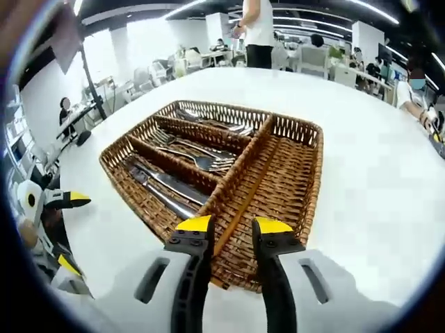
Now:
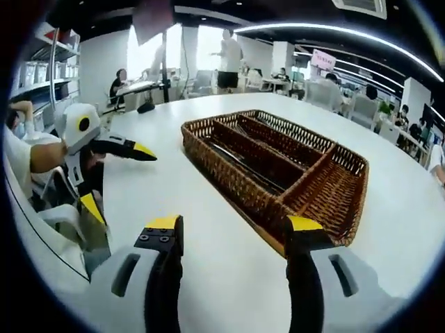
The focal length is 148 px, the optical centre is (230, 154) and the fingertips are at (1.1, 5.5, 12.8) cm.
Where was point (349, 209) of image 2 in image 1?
[304, 200]
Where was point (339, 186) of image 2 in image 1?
[287, 172]
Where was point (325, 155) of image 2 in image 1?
[255, 139]
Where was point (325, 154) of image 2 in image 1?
[254, 138]
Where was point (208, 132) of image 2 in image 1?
[130, 149]
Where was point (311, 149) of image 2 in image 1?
[238, 134]
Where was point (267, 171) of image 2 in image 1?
[186, 181]
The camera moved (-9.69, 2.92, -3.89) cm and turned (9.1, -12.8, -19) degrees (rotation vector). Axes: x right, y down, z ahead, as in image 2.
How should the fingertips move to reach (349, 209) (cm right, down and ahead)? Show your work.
Match in image 1: (304, 200)
Lens distortion: too large to triangulate
Depth by eye ≈ 17.1 cm
Right of the camera ≈ 19.7 cm
Down from the camera ≈ 9.0 cm
From the fingertips = (right, down, depth) - fingertips = (19.7, 9.0, 17.1) - (1.1, 5.5, 12.8) = (18.6, 3.5, 4.3) cm
Between the fingers? no
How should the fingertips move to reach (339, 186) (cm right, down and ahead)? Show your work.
Match in image 1: (287, 172)
Lens distortion: too large to triangulate
Depth by eye ≈ 21.8 cm
Right of the camera ≈ 20.7 cm
Down from the camera ≈ 6.1 cm
From the fingertips = (right, down, depth) - fingertips = (20.7, 6.1, 21.8) - (1.1, 5.5, 12.8) = (19.6, 0.6, 9.0) cm
Between the fingers? no
